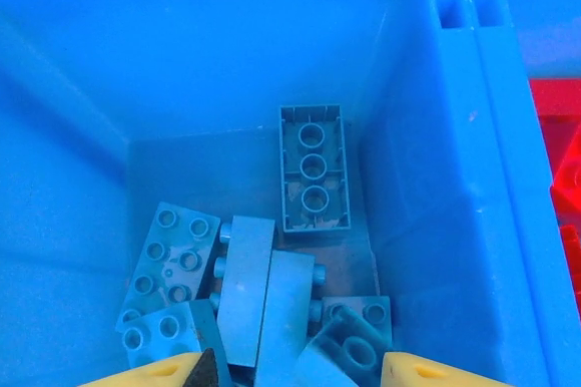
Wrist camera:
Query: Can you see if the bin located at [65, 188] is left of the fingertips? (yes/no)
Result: Yes.
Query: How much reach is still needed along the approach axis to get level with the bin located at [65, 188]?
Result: I'd say 8.1 centimeters.
